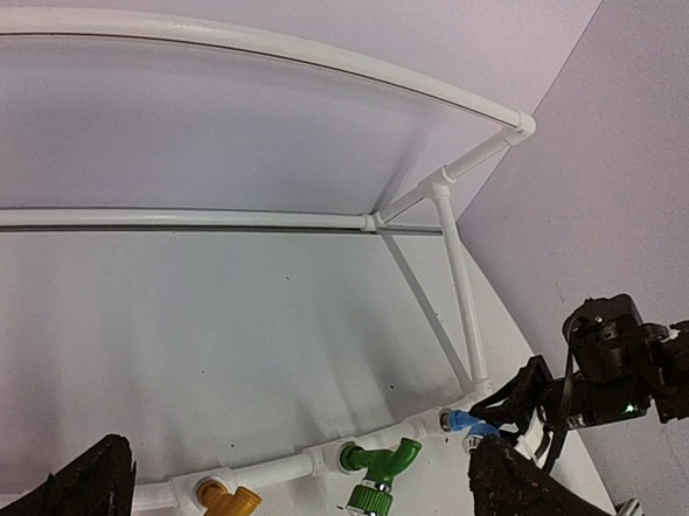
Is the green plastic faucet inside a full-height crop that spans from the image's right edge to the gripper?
Yes.
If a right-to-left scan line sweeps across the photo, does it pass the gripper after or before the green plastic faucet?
After.
